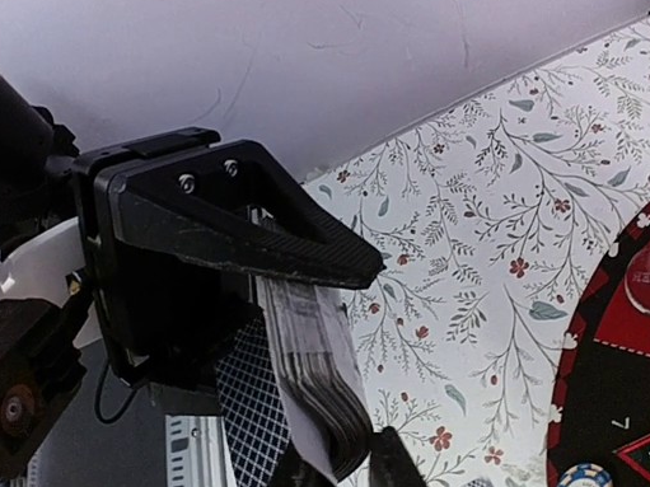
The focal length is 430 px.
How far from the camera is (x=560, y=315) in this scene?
1.048 ft

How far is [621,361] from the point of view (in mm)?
272

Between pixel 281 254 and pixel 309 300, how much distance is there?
0.01 m

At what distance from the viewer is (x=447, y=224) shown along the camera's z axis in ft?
1.39

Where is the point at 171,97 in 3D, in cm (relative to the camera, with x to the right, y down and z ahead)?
(-19.5, -18.2, 50.1)

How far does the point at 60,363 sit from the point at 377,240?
1.215 feet

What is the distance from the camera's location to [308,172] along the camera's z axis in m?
0.63

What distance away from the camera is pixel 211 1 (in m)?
0.42

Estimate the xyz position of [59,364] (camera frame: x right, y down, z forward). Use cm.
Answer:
(-8.2, 3.8, 11.3)

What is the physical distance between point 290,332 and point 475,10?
51.2 centimetres

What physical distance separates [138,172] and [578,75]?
500 mm

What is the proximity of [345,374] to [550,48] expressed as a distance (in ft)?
1.95

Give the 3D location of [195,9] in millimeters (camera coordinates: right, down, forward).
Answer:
(-148, -260, 423)

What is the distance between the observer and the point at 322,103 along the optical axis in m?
0.54

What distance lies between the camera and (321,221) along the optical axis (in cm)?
13.6

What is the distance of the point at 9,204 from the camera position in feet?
0.52

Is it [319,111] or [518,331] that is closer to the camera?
[518,331]

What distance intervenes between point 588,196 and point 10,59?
2.199ft

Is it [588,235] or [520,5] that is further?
[520,5]

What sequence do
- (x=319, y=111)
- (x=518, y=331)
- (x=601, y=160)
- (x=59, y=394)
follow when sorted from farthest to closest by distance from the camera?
(x=319, y=111) > (x=601, y=160) > (x=518, y=331) > (x=59, y=394)

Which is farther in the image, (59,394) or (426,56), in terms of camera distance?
(426,56)

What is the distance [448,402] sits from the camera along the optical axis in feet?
1.09

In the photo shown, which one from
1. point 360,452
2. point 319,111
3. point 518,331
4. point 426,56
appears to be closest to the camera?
point 360,452
